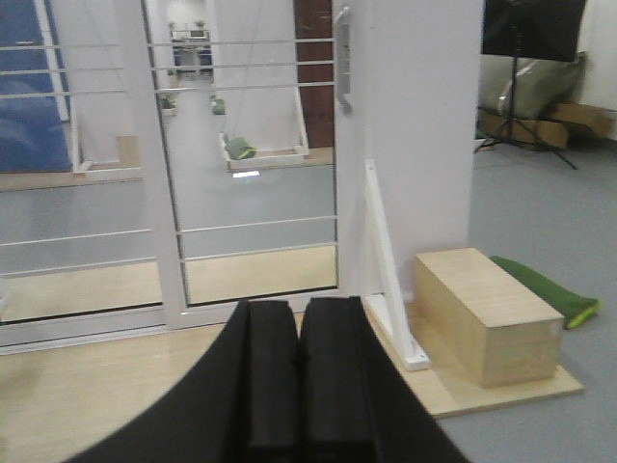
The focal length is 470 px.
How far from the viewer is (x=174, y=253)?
1.58 m

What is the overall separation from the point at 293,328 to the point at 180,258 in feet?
5.09

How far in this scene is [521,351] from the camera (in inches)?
55.02

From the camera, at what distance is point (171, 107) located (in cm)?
144.1

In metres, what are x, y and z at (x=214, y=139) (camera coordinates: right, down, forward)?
(-0.270, -0.222, 1.503)

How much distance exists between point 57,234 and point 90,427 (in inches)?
23.63

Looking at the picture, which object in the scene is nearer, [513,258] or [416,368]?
[416,368]

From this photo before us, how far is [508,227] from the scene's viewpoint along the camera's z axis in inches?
104.80

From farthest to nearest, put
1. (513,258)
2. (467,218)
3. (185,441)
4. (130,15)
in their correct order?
(513,258) > (467,218) > (130,15) > (185,441)

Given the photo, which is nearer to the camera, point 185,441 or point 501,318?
point 185,441

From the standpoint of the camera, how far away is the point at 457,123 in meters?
1.64

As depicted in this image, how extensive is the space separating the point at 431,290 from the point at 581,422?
569 mm

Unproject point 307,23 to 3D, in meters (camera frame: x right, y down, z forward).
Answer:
(0.020, -0.568, 1.465)

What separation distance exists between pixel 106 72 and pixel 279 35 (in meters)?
0.52

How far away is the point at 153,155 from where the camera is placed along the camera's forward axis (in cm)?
145.4

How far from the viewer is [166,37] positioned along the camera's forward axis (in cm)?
136.3

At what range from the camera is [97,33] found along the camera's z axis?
4.495 feet

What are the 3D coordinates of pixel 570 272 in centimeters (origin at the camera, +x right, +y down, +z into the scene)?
(119.9, 27.9, 215.6)

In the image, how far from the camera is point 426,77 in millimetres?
1570

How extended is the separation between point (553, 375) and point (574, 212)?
1666 millimetres

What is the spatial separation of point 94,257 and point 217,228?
16.25 inches

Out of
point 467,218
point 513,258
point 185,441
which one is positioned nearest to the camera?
point 185,441

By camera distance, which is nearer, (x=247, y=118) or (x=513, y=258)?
(x=247, y=118)
